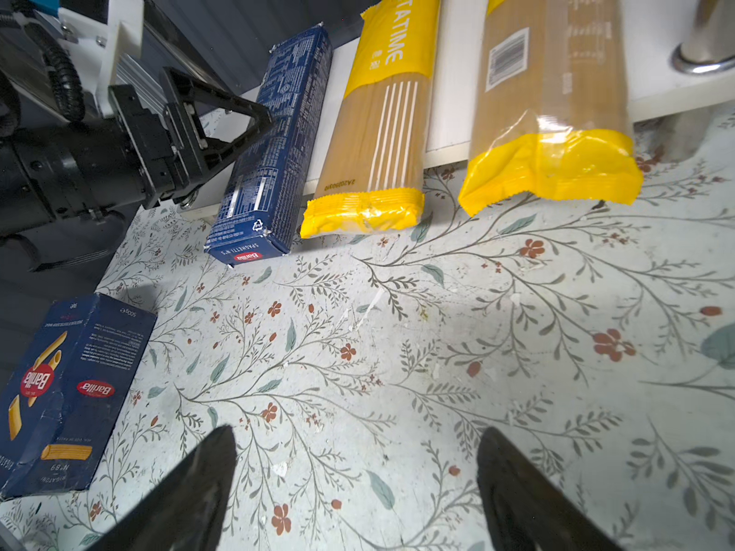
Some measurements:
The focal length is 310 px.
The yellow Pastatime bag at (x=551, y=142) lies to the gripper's right.
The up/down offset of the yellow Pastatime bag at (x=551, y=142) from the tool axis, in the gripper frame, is 7.2 cm up.
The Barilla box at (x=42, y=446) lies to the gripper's left.
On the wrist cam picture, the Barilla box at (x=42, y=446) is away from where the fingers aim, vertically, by 19.5 cm down.
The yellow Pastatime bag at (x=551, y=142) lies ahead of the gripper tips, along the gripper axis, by 10.8 cm.
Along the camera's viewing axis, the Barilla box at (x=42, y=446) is 30.6 cm out.
